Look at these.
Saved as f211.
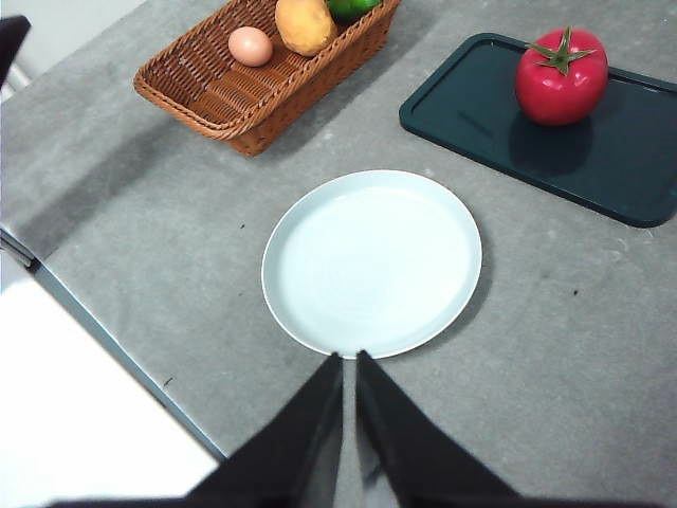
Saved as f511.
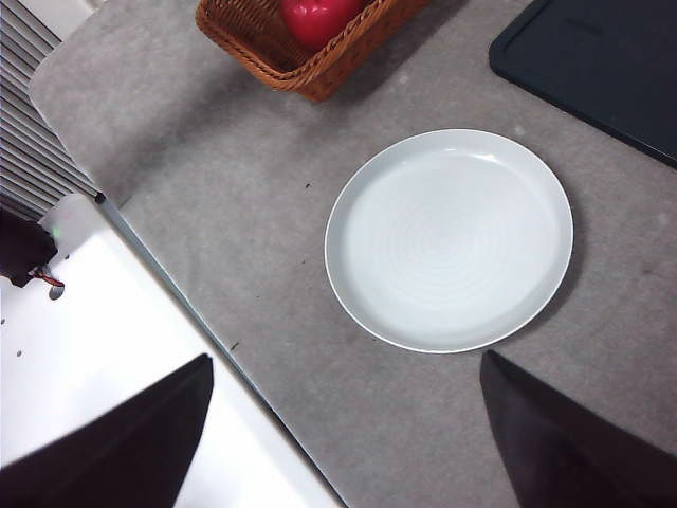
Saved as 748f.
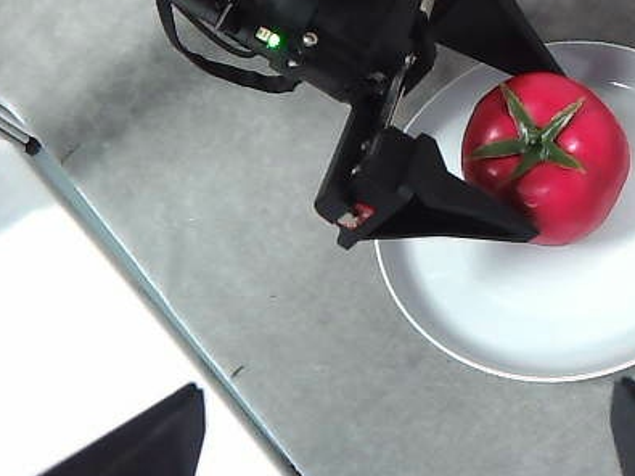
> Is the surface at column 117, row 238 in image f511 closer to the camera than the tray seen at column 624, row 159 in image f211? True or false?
false
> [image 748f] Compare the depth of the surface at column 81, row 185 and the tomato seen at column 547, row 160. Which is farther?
the surface at column 81, row 185
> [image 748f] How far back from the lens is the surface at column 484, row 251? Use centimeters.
approximately 37.0 centimetres
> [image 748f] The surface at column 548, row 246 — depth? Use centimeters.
approximately 35.6 centimetres
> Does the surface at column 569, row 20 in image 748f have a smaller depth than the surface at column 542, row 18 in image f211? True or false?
true
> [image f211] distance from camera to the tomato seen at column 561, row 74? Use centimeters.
approximately 39.7 centimetres
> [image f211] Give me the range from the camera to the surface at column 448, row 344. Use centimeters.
approximately 36.0 centimetres
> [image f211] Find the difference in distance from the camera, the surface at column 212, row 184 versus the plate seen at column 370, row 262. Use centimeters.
approximately 10.2 centimetres
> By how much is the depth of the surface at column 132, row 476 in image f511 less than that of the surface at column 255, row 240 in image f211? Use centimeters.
37.3 centimetres
